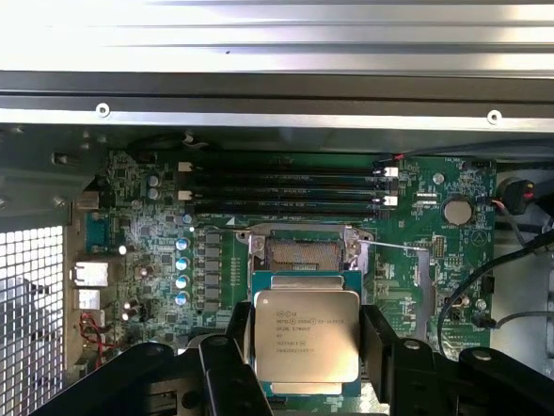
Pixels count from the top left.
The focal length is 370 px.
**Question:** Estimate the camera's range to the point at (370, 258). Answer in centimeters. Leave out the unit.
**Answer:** 28.1

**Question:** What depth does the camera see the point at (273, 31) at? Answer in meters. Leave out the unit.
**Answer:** 0.302

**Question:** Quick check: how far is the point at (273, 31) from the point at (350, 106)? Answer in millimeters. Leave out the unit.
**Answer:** 207

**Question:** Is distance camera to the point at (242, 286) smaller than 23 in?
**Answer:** Yes.

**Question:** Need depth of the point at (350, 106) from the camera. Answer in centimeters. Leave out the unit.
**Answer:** 12.8

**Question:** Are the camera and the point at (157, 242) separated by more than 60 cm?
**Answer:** No.

